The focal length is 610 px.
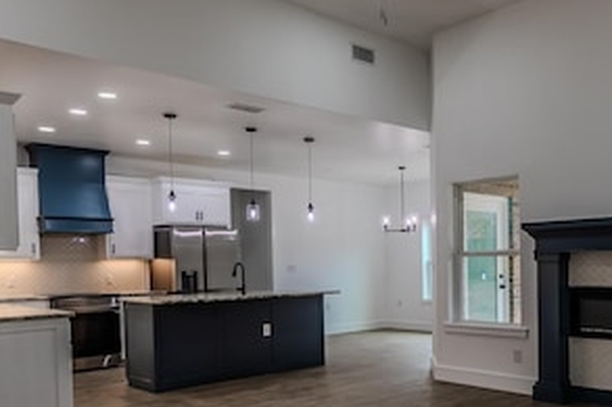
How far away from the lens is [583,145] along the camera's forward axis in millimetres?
5313

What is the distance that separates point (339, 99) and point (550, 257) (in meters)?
2.71

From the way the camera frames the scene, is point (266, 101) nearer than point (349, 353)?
Yes

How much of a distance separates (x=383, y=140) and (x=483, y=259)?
7.28 ft

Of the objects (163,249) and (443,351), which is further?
(163,249)

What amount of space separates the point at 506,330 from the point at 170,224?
5357 millimetres

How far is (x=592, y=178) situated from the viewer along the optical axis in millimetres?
5212

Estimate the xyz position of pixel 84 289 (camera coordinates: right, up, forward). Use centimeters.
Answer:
(-300, -124, 892)

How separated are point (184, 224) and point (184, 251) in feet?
1.31

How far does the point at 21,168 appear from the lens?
8307mm

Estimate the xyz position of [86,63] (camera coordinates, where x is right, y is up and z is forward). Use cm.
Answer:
(-163, 104, 516)

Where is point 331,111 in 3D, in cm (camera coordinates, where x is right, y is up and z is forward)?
(30, 92, 646)

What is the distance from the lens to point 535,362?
5.44 metres

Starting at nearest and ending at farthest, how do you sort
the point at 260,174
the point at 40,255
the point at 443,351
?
the point at 443,351
the point at 40,255
the point at 260,174

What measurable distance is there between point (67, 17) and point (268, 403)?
3.58 m

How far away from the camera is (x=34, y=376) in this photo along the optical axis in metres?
4.61

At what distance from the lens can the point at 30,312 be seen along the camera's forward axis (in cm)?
483

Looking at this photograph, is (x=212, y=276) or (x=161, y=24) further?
(x=212, y=276)

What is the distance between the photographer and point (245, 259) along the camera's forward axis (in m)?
10.7

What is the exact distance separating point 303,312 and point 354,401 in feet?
7.62

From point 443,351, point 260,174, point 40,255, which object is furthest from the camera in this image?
point 260,174

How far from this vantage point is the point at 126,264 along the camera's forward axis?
9344 mm

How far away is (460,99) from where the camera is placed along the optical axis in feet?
21.2
